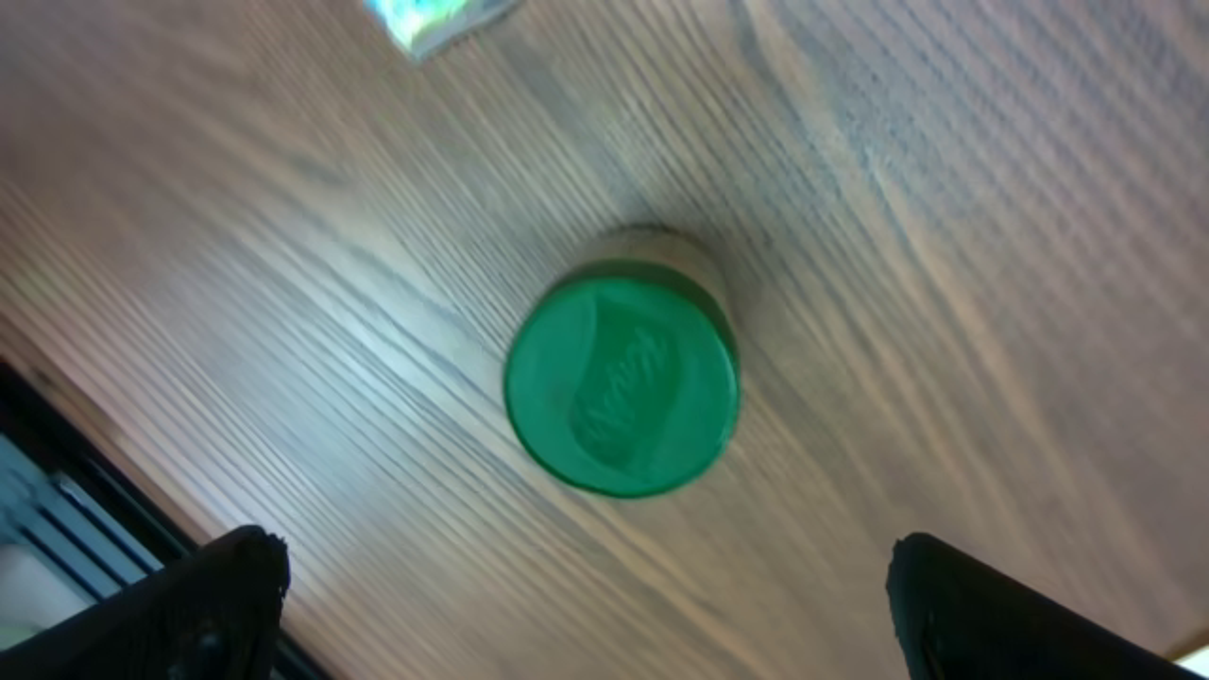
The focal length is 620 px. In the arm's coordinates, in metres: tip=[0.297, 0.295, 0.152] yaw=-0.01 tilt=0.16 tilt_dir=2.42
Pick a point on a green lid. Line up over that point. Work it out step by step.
Green lid: pixel (624, 359)
Spot straight below the gripper: (632, 381)
Offset right in the image ≈ -0.003 m
Offset up in the image ≈ 0.006 m
Image right, in the arm's axes = (cos(yaw), sin(yaw)) = (cos(-0.01), sin(-0.01)) = (1.000, -0.010)
Image up, in the arm's axes = (-sin(yaw), cos(yaw)) = (0.010, 1.000)
Move = offset right · image right + offset up · image up = -0.003 · (1.000, -0.010) + 0.006 · (0.010, 1.000) = (-0.003, 0.006) m
Goal = tip + move = (0.297, 0.295) + (-0.003, 0.006) = (0.294, 0.301) m
Distance to move = √((-0.003)² + 0.006²) = 0.007 m
Already lined up (within 0.02 m)? 0.007 < 0.02, so yes
